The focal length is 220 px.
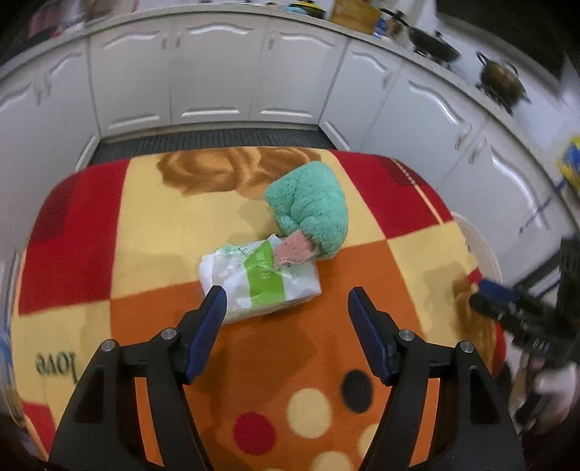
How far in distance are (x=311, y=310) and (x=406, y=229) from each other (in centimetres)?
16.0

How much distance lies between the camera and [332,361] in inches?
5.52

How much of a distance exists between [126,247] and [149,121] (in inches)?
47.03

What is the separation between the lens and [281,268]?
0.479 feet

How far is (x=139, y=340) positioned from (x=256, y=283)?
9.4 centimetres

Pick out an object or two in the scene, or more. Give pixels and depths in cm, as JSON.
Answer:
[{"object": "white-and-green packet", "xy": [259, 281], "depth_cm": 14.1}, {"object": "tabletop", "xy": [109, 217], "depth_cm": 16.0}, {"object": "green plush toy", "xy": [312, 210], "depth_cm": 14.0}]

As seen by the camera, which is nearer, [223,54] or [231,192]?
[231,192]

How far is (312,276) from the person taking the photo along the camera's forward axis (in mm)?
154

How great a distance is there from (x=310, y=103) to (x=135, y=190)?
131.1cm

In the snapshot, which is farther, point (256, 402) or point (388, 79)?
point (388, 79)

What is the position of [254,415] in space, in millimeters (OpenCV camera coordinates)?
(-21, 115, 108)

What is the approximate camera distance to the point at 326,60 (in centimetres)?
95.6

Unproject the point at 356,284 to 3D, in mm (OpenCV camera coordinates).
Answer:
(59, 41, 181)

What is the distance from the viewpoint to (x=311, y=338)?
0.148 m

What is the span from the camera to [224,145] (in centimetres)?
109.5

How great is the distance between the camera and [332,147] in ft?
4.274

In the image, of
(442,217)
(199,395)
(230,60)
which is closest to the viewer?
(199,395)

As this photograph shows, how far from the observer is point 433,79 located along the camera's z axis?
1.754 ft
